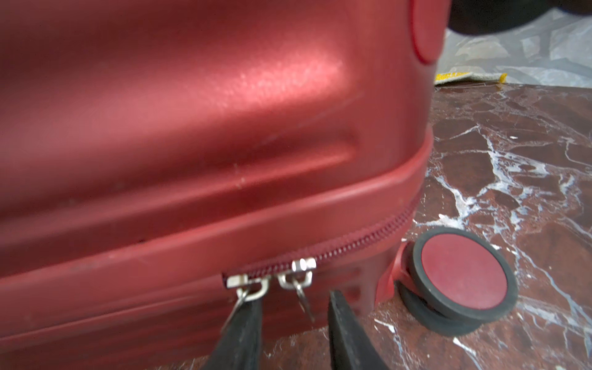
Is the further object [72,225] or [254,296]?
[254,296]

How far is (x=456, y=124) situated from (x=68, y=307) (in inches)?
17.83

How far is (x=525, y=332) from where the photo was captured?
0.14 meters

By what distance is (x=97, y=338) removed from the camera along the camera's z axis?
0.334ft

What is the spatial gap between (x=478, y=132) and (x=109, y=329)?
0.44 meters

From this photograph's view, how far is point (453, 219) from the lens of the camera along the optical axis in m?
0.21

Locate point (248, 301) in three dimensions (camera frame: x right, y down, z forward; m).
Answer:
(-0.019, 0.045, 0.084)

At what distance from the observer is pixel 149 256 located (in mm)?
70

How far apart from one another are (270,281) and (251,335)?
20 mm

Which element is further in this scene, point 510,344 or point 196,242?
point 510,344

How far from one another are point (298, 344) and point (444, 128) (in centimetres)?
35.7

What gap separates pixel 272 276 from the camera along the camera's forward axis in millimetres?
80

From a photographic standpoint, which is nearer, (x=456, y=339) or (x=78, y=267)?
(x=78, y=267)

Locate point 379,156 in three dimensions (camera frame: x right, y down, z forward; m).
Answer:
(0.026, -0.008, 0.064)

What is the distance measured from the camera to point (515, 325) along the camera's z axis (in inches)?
5.61

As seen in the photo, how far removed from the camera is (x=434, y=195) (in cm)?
23.8

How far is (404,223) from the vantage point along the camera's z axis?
0.08 meters
